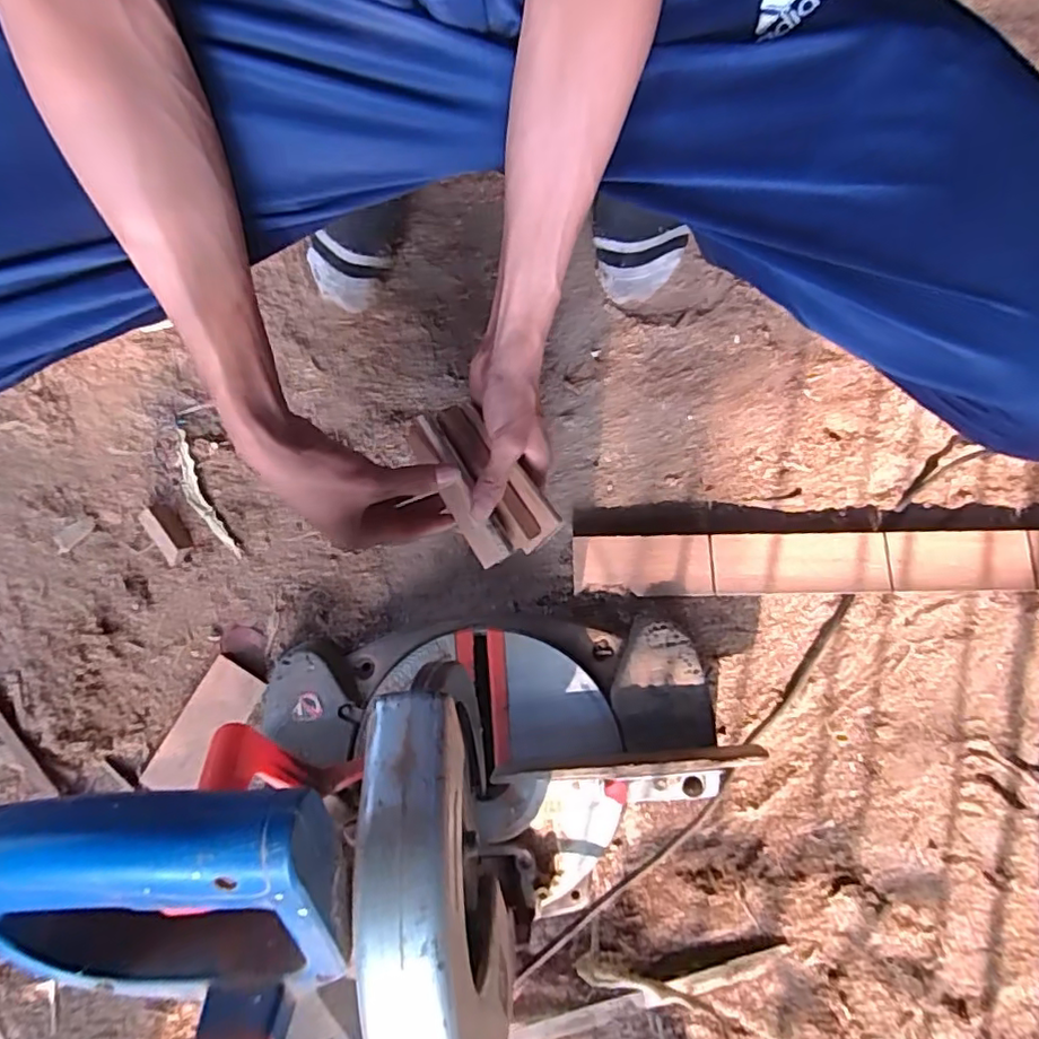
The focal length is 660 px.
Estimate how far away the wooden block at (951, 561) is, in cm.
59.5
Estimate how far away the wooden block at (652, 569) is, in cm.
59.7
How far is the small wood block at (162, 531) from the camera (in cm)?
61.9
